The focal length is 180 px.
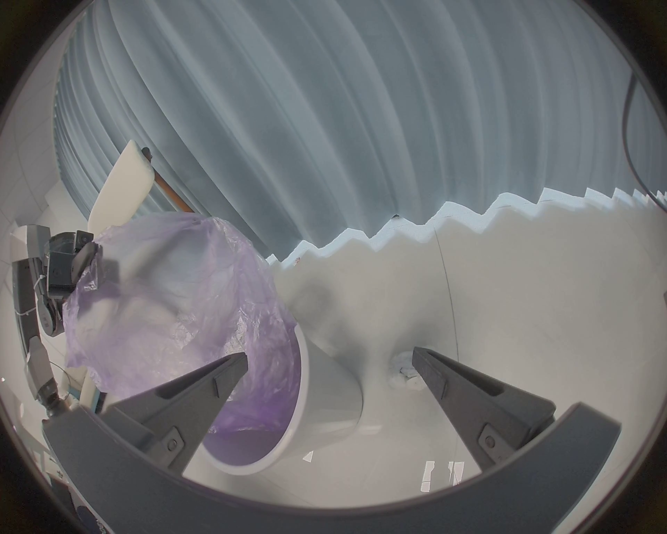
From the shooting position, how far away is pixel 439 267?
0.430m

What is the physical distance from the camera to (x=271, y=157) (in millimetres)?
497

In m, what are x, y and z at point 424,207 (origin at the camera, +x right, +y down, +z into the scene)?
(0.284, -0.184, 0.506)

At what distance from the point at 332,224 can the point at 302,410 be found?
0.617 metres

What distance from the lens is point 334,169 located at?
495mm

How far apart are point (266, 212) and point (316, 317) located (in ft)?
1.551

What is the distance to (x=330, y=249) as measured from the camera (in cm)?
70.2

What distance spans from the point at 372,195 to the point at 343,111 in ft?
0.863

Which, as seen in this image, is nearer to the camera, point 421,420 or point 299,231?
point 421,420

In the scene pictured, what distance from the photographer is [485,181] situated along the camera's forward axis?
371 mm

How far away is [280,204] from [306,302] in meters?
0.413

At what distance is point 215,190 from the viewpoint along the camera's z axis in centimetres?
64.3

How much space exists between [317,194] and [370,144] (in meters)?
0.243

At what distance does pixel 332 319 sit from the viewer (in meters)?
0.490

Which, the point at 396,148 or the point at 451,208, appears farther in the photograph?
the point at 451,208

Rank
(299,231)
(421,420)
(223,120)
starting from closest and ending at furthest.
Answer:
(421,420), (223,120), (299,231)

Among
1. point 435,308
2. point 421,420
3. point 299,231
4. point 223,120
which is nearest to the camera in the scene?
point 421,420

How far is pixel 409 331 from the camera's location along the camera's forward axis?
373mm

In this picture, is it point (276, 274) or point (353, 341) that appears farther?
point (276, 274)

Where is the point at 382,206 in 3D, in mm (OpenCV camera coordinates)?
(170, -205, 583)

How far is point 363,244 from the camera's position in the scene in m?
0.623

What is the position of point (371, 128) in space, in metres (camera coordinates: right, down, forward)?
(0.107, -0.379, 0.413)

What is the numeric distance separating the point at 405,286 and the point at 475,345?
216 mm
